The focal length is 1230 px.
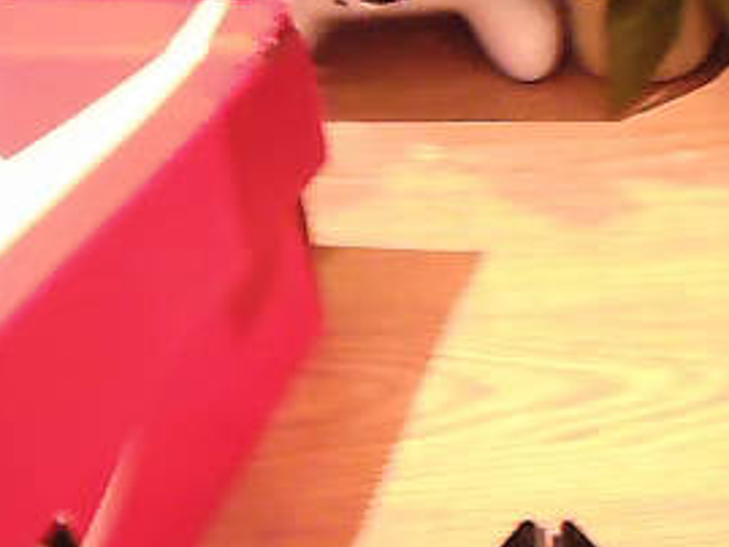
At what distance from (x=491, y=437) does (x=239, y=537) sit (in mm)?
77

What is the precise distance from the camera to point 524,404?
0.369m

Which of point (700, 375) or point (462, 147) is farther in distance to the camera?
point (462, 147)

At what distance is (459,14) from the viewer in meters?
0.591

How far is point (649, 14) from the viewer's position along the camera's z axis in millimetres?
506

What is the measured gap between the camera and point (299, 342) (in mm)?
400

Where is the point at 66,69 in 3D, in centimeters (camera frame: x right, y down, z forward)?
(-7.9, -5.5, 34.5)

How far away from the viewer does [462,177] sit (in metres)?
0.496

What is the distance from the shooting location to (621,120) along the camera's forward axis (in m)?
0.521

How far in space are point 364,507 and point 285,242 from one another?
80mm

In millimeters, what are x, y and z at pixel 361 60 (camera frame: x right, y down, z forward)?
(-1, -104, 611)

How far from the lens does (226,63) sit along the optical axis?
0.337 metres

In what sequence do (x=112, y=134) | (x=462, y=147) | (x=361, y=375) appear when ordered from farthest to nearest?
(x=462, y=147) > (x=361, y=375) > (x=112, y=134)

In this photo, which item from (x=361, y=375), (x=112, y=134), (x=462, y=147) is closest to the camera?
(x=112, y=134)

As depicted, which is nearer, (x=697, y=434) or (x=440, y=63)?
(x=697, y=434)

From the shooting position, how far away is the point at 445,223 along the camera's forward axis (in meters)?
0.469

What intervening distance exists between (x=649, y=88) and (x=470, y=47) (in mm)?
103

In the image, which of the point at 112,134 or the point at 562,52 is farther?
the point at 562,52

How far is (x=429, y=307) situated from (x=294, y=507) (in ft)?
0.330

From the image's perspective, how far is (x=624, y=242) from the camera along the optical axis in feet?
1.441

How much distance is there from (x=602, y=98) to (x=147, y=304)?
30.9cm

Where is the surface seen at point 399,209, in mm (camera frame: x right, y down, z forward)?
(14, -25, 482)

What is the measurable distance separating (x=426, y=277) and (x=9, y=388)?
0.717 ft
